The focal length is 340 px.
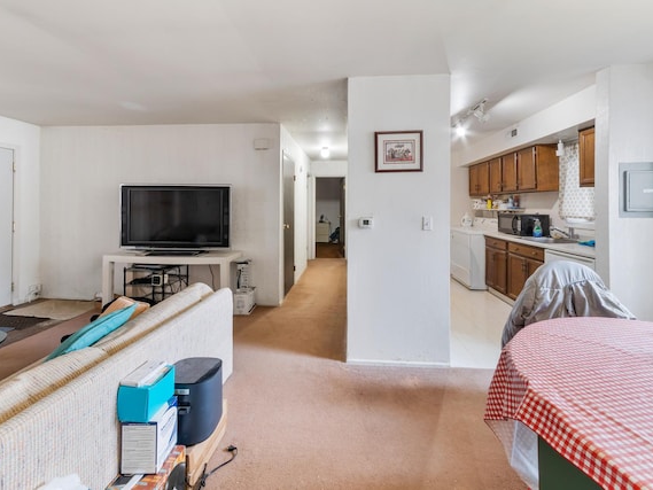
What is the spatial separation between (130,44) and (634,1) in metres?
3.03

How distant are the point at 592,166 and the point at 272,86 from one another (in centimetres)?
320

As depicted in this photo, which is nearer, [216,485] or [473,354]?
[216,485]

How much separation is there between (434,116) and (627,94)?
4.77 ft

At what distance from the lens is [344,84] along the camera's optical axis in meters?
2.96

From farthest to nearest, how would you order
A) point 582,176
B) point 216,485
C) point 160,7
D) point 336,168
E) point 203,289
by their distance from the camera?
point 336,168, point 582,176, point 203,289, point 160,7, point 216,485

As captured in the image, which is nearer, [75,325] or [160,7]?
[160,7]

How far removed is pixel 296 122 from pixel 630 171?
3.30m

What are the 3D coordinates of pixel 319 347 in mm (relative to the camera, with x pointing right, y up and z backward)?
(-64, -948, -3157)

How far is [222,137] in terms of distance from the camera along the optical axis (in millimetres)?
4358

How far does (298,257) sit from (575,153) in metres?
4.31

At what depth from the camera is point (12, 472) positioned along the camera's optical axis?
839 mm

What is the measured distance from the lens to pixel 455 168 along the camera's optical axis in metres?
6.65

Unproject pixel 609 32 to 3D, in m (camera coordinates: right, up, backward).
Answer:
(1.81, 1.35, -2.15)

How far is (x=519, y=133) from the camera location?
14.4ft

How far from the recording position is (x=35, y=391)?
103 cm

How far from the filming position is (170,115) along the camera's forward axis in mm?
3940

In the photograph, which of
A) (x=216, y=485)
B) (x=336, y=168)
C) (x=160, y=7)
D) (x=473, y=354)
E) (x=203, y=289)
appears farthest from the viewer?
(x=336, y=168)

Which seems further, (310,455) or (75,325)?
(75,325)

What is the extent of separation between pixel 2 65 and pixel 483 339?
4.73 meters

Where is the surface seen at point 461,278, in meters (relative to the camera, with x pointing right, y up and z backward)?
(2.23, -0.54, -5.57)

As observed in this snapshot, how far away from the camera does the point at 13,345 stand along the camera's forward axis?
3.05m

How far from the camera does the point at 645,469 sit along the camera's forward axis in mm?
637
